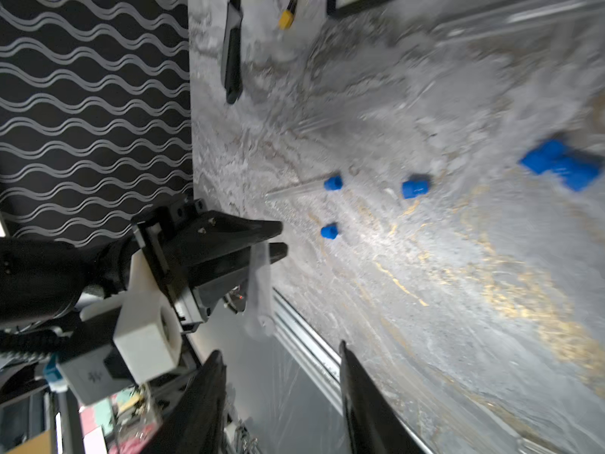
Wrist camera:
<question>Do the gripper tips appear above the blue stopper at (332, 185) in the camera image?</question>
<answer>No.</answer>
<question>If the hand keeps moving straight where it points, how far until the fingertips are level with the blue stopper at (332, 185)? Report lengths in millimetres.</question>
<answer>Approximately 230 millimetres.</answer>
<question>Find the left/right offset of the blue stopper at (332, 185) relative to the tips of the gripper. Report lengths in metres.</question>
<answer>0.054 metres right.</answer>
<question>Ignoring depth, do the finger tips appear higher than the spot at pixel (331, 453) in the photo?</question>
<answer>Yes.</answer>
